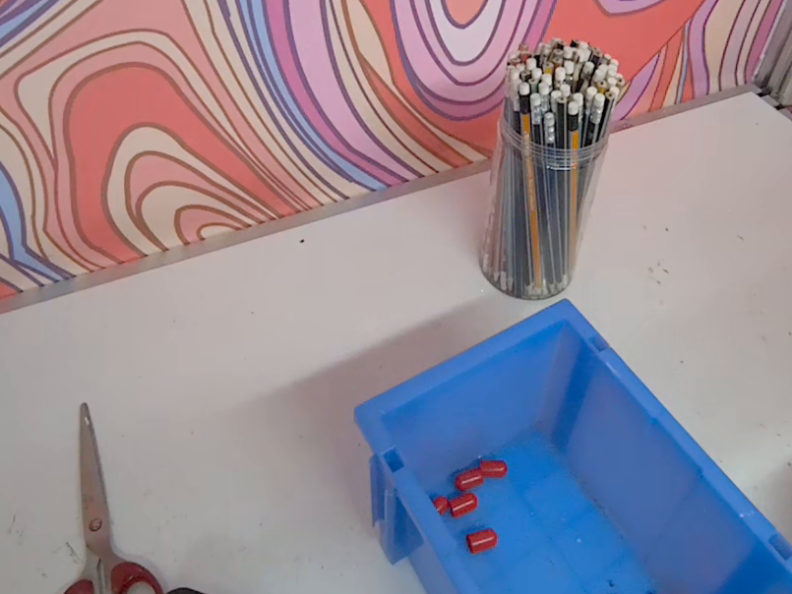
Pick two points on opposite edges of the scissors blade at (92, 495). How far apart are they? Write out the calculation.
True span ≈ 10.8 cm
Endpoints: (81, 403), (100, 559)
Apparent span = √((100 − 81)² + (559 − 403)²) = 157 px
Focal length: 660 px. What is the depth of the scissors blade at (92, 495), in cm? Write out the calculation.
Depth = focal length × true span ÷ apparent span = 660 × 10.8 ÷ 157 = 45.4 cm
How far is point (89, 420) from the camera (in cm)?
46.4
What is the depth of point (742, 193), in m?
0.687
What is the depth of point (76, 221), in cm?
54.5
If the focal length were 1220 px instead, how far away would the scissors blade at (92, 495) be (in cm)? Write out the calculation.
Depth = focal length × true span ÷ apparent span = 1220 × 10.8 ÷ 157 = 83.9 cm
